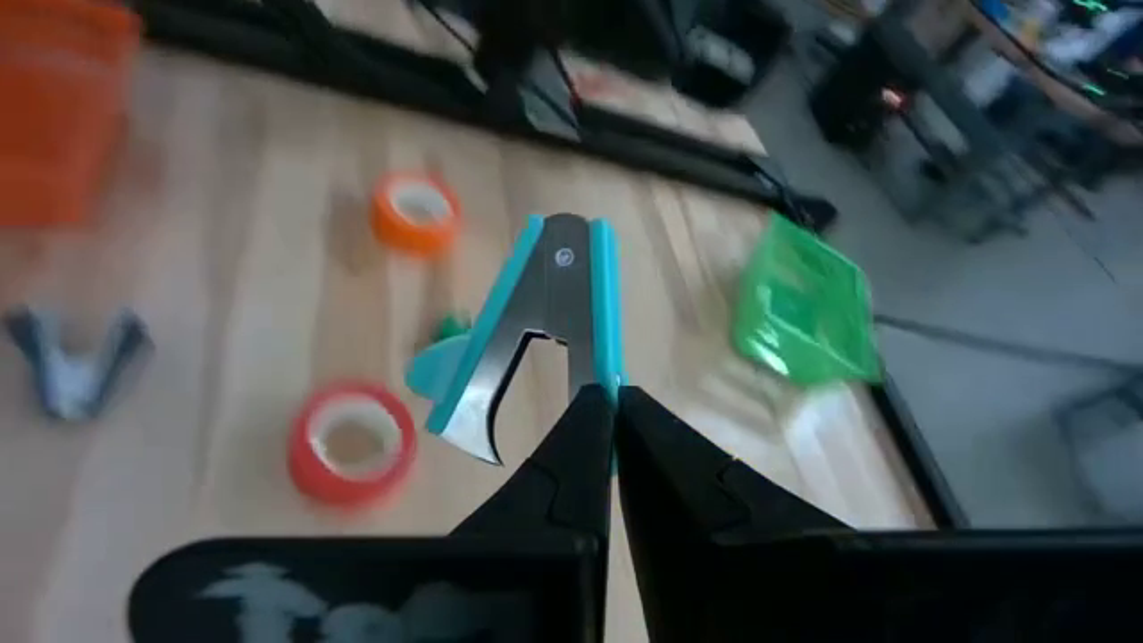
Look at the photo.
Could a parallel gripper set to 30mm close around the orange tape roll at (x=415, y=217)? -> no
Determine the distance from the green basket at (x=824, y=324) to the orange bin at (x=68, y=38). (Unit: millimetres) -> roughly 617mm
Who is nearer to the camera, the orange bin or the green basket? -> the orange bin
